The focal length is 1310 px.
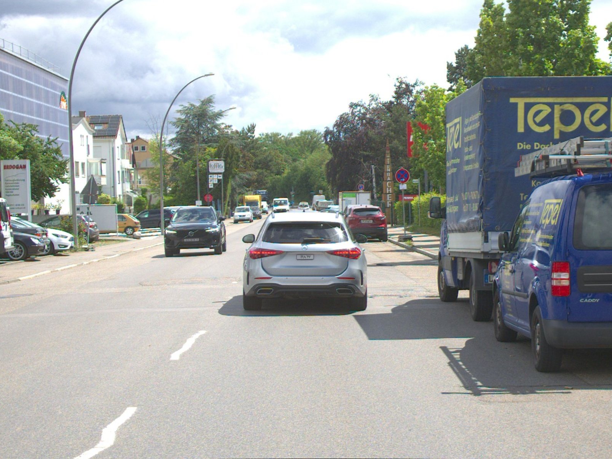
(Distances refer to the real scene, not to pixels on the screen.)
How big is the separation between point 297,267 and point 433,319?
1.98 m

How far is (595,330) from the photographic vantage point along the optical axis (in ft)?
36.5

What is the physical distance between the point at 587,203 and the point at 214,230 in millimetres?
32979

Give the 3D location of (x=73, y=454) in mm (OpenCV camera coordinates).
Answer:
(-1461, 1401, 8248)

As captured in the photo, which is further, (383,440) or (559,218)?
(559,218)

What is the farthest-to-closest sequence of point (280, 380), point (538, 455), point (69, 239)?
point (69, 239) > point (280, 380) > point (538, 455)

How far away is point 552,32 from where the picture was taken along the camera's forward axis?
35900mm

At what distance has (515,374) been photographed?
1194cm

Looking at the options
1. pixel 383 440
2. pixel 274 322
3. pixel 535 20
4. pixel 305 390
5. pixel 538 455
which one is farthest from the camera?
pixel 535 20

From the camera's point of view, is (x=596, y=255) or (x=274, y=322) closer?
(x=596, y=255)

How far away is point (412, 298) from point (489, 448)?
13.9m

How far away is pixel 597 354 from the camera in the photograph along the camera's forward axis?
11.9 meters

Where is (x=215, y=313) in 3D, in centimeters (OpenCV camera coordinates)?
(-131, 121, 1900)

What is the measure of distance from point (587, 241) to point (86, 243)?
37.4 m

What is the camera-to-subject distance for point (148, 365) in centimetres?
1271

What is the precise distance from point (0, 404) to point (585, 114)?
8.42 m

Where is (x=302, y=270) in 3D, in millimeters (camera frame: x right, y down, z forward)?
(-50, 550, 17900)

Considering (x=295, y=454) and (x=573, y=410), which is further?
(x=573, y=410)

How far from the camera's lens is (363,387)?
1116 centimetres

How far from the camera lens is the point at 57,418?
9509 mm

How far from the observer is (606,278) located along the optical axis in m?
11.3

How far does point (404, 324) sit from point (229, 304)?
4.32 metres

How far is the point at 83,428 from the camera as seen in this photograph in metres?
9.15
